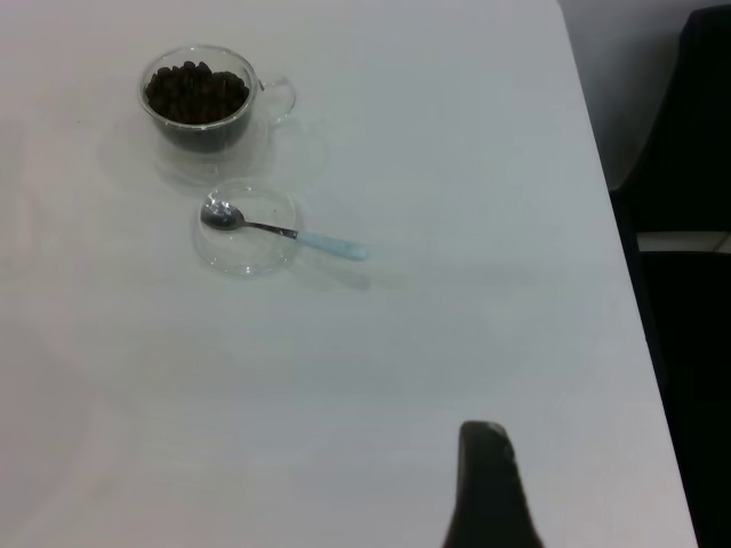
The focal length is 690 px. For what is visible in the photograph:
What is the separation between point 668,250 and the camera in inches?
42.33

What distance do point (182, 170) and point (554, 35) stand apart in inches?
15.11

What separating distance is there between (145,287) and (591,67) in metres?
0.687

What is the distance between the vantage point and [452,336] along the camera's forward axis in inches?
20.24

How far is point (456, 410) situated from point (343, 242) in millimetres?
158

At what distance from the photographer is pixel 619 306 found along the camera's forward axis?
21.07 inches

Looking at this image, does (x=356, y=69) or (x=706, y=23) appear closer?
(x=356, y=69)

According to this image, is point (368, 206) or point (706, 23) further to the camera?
point (706, 23)

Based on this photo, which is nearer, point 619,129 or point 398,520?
point 398,520

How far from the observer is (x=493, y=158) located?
0.603m

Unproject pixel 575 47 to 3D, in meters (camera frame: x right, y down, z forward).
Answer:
(0.279, -0.304, 0.909)

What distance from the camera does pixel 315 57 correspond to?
651 millimetres

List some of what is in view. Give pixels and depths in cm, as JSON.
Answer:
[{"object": "spoon", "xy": [281, 232], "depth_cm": 55.0}]

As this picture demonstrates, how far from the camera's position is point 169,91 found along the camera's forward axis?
0.519 metres

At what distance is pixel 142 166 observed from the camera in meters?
0.575

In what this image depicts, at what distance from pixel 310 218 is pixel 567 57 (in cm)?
31.0

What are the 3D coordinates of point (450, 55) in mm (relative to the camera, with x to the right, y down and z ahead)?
(86, -215, 664)

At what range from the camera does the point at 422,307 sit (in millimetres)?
525
